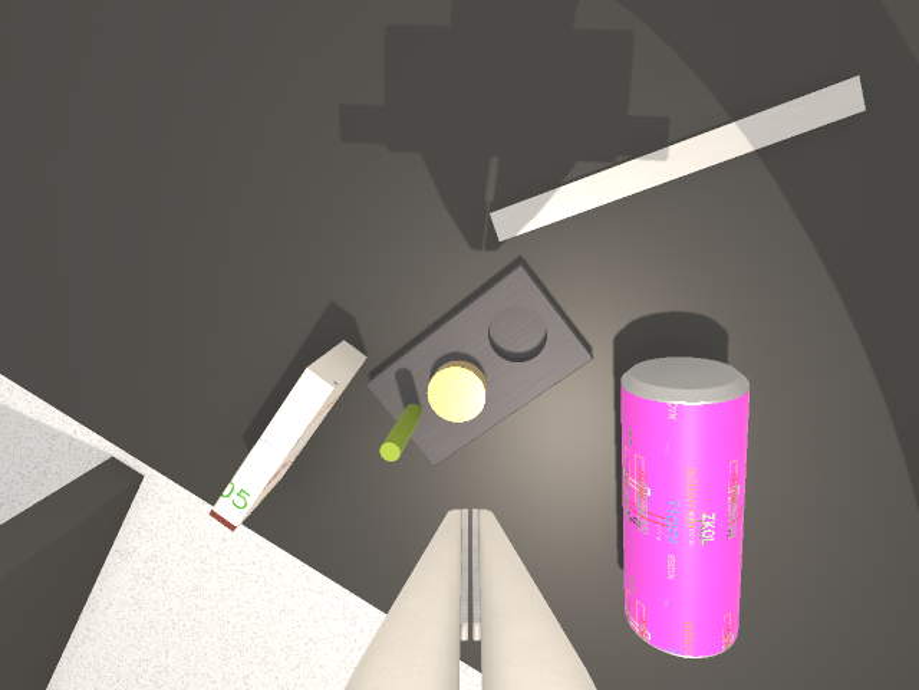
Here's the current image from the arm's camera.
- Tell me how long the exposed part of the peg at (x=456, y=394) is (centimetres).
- 1.1cm
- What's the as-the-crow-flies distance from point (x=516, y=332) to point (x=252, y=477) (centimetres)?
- 14.8cm
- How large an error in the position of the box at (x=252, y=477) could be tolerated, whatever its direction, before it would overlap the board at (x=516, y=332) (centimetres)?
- 0.8cm
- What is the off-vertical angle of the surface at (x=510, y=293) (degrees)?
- 90 deg
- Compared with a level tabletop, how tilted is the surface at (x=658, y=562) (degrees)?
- 33 deg
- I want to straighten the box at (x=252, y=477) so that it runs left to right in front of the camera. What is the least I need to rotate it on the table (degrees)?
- 54 deg
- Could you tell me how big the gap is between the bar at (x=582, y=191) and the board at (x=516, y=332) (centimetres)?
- 1.3cm
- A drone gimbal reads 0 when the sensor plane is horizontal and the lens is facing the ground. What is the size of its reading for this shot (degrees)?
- 18 deg
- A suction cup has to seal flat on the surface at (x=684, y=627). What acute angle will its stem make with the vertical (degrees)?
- 9 deg
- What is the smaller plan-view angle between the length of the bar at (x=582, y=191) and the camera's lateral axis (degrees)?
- 20 deg
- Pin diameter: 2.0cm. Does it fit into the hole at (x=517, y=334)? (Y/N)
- Y
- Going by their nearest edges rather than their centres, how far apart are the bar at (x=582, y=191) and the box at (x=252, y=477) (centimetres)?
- 9.3cm
